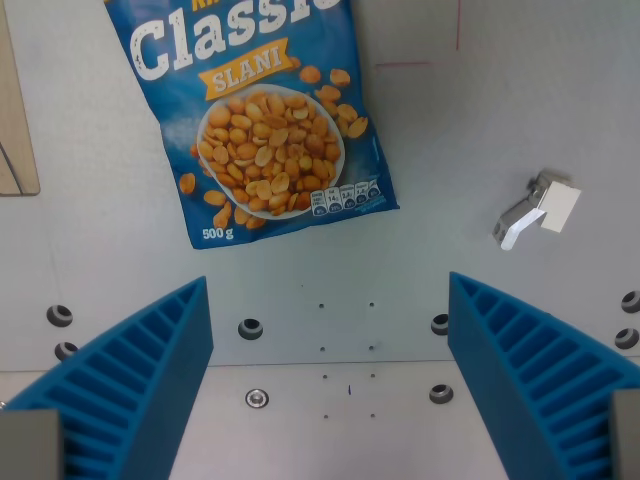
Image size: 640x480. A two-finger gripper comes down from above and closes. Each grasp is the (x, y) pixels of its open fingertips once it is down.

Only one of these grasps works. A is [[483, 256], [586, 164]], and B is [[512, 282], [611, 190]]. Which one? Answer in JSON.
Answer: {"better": "A", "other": "misses"}

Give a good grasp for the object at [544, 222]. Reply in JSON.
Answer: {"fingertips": [[510, 192], [562, 236]]}

